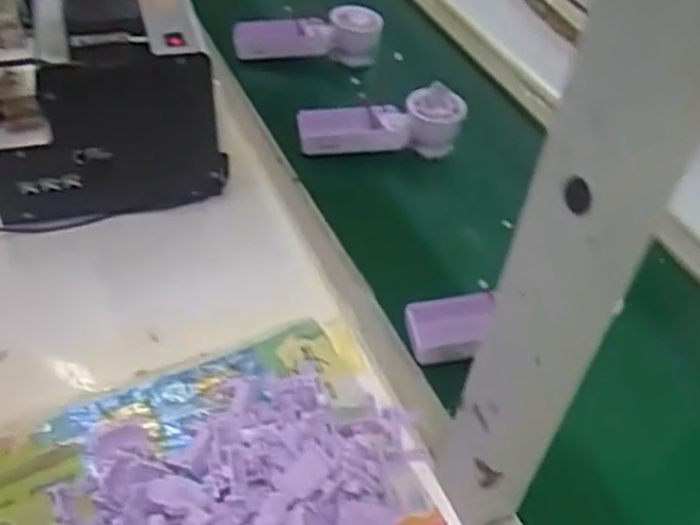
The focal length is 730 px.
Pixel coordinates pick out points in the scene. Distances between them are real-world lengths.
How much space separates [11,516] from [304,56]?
25.90 inches

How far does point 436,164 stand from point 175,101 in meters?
0.300

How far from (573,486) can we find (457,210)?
31.4cm

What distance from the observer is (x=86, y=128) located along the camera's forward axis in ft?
1.968

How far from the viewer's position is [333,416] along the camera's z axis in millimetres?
492

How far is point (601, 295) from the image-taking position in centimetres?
32.9

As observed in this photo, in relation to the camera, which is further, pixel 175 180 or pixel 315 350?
pixel 175 180

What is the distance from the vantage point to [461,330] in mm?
605

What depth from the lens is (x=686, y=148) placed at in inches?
10.67

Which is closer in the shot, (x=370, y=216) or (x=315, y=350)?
(x=315, y=350)

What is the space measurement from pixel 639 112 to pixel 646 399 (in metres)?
0.492

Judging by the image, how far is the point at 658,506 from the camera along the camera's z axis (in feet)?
2.246

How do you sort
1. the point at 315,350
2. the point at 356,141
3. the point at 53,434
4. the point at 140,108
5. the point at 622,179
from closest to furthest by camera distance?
1. the point at 622,179
2. the point at 53,434
3. the point at 315,350
4. the point at 140,108
5. the point at 356,141

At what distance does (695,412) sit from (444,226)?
0.324 m

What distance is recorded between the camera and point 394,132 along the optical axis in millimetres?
764

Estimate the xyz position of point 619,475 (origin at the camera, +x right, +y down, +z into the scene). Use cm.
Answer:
(26.1, 20.6, 69.4)

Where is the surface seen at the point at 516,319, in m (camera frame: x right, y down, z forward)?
(0.081, 0.028, 0.350)

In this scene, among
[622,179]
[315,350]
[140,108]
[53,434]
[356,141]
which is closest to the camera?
[622,179]

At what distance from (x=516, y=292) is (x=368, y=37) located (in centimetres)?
65.7

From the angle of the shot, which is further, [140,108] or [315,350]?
[140,108]

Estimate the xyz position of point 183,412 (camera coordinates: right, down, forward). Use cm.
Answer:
(-11.6, 10.4, 51.1)

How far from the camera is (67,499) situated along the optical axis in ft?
1.491

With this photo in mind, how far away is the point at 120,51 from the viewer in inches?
25.02
